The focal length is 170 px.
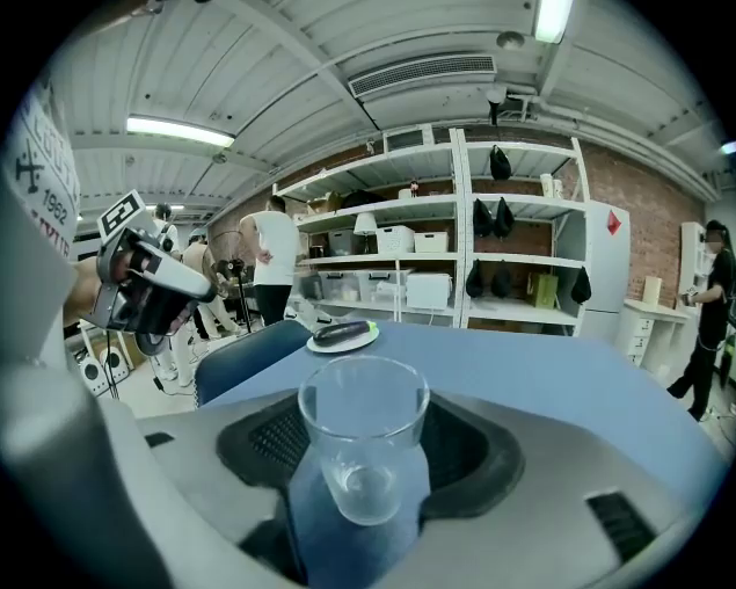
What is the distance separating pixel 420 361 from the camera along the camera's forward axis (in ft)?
1.014

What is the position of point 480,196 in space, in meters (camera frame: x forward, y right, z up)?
(1.011, 0.775, 0.686)

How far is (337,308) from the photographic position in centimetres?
169.9

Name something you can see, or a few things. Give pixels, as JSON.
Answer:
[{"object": "clear glass", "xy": [365, 441]}]

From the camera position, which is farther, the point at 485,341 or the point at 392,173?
the point at 392,173

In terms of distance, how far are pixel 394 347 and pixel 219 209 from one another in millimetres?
5656

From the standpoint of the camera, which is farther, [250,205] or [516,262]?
[250,205]

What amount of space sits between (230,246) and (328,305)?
3574 millimetres

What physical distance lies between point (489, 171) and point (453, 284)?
3.795ft

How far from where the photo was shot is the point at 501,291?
1.025 meters

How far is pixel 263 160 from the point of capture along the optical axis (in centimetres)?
229.4

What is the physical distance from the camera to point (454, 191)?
1.544 meters

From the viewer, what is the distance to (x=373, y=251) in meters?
1.654

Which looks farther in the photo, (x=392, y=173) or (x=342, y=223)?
(x=342, y=223)

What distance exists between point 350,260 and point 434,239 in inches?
28.63

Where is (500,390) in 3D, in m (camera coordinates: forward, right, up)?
(0.206, 0.201, -0.142)

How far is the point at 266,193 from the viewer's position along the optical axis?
2711mm

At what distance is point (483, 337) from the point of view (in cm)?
37.2
